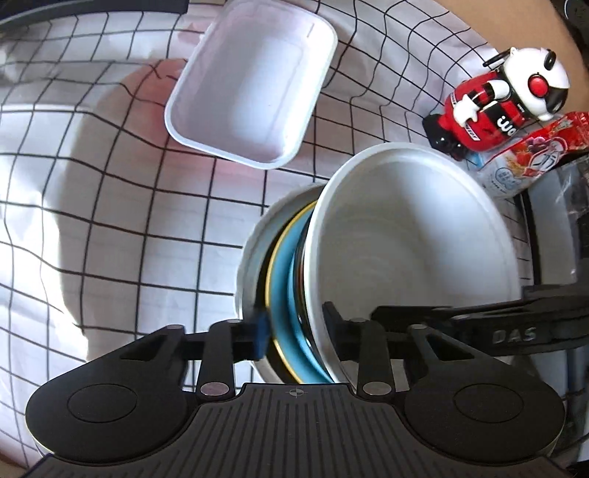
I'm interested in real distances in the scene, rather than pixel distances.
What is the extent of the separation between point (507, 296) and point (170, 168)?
0.892 feet

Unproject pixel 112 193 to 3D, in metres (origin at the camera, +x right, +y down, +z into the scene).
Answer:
(-0.141, -0.037, 0.175)

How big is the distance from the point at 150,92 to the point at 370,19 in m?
0.254

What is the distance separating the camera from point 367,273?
0.555 ft

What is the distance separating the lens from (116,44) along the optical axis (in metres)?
0.193

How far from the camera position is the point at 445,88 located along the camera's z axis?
1.085 feet

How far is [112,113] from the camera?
16.5 centimetres

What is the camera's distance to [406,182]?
149 millimetres

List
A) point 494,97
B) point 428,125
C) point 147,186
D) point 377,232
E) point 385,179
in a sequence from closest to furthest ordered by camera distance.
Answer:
point 385,179, point 377,232, point 147,186, point 494,97, point 428,125

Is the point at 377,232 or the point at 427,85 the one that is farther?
the point at 427,85

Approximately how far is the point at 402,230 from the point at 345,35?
226 millimetres

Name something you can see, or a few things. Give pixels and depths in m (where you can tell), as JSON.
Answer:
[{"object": "snack packet", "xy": [530, 154]}, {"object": "white rectangular tray", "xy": [254, 85], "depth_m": 0.233}, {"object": "white bowl", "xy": [412, 235], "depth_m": 0.172}, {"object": "checked tablecloth", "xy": [110, 220], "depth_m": 0.174}, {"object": "outer white plate", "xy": [254, 265]}, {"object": "blue plate", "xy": [283, 272]}]

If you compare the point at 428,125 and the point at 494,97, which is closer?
the point at 494,97

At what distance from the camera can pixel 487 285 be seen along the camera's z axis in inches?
5.65

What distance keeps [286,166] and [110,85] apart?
183mm

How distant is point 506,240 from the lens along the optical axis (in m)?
0.133

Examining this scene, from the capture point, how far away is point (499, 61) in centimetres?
21.5

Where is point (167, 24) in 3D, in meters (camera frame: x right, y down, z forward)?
(-0.138, -0.232, 0.200)
